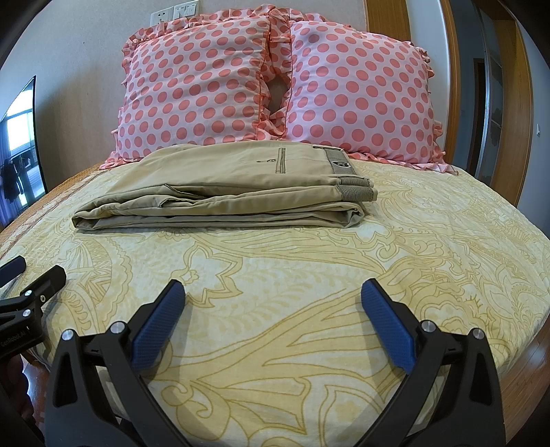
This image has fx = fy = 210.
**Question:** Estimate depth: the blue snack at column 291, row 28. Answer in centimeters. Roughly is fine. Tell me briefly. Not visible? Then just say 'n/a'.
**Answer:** n/a

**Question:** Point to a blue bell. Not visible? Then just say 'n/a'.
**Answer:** n/a

